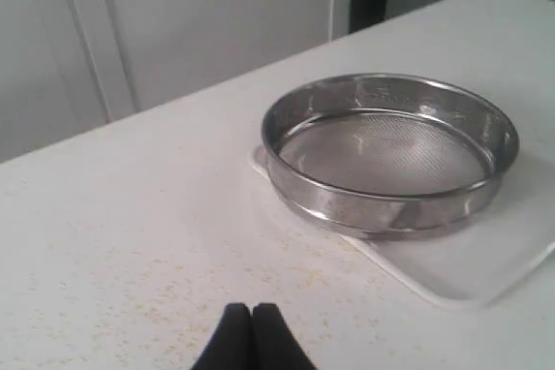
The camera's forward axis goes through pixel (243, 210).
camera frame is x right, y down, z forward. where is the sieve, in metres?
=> [0.138, -0.050, 0.448]
